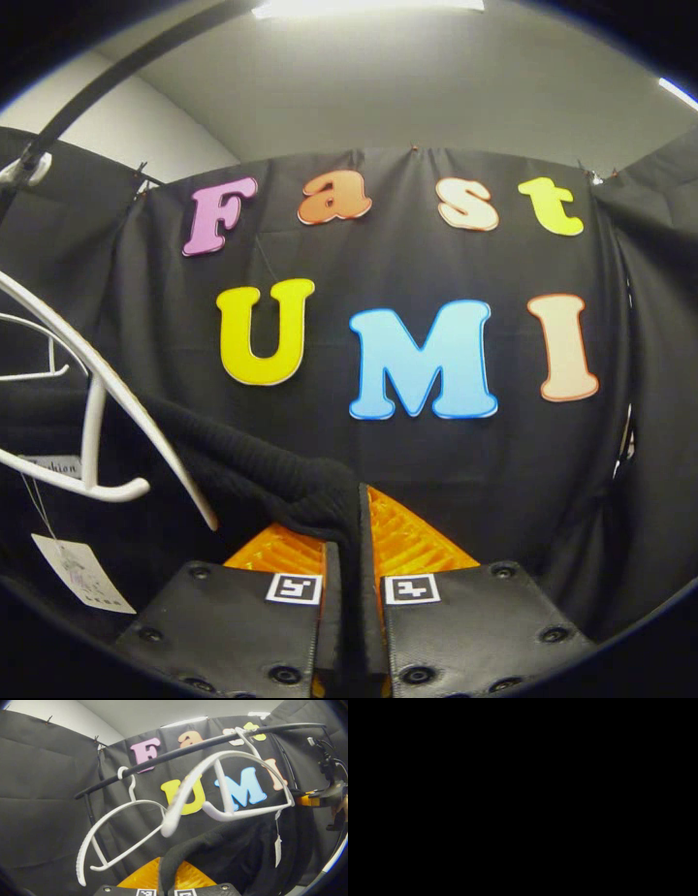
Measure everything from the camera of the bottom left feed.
Operator: Is the black rail @ (166,757) nearer the camera than the surface at (125,785) is? Write 1 for yes and 0 for no.
Robot: 1
Operator: Not the pixel distance, the real one: how far is the surface at (63,789) from the black rail @ (166,757), in inches? Round it.
Robot: 31
Operator: Find the distance between the surface at (195,749) and the surface at (188,735). (Unit: inches) Round it.
Robot: 38
Operator: Is the surface at (188,735) out past 30 in from the camera? Write 1 for yes and 0 for no.
Robot: 1
Operator: Estimate the camera's range to the surface at (195,749). (Unit: inches) Round it.
Robot: 10
Operator: the surface at (63,789) or the surface at (126,727) nearer to camera
Robot: surface at (63,789)
